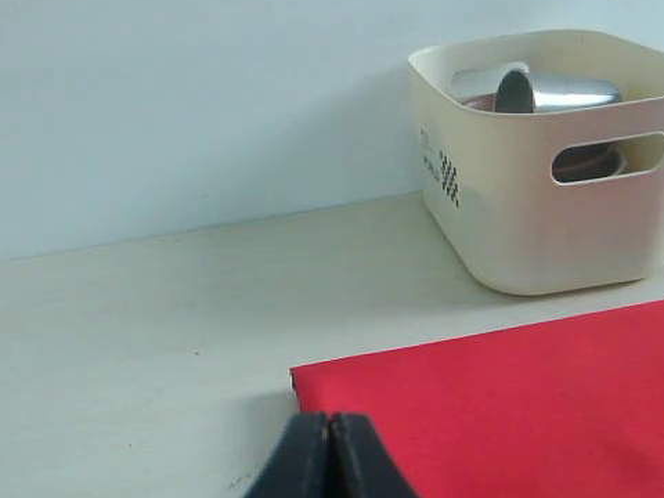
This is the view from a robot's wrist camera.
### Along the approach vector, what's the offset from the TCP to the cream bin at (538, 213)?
352 mm or so.

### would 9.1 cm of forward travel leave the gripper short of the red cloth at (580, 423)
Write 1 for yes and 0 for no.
1

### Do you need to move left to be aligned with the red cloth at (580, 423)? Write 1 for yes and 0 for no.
0

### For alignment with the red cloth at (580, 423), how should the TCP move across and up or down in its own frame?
Move the gripper 138 mm right and 135 mm down.

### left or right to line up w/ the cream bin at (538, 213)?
It's right for the cream bin at (538, 213).

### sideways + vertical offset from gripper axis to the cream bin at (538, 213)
The sideways and vertical offset from the gripper's axis to the cream bin at (538, 213) is 142 mm right and 49 mm down.

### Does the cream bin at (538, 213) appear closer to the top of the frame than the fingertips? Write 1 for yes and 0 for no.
1.

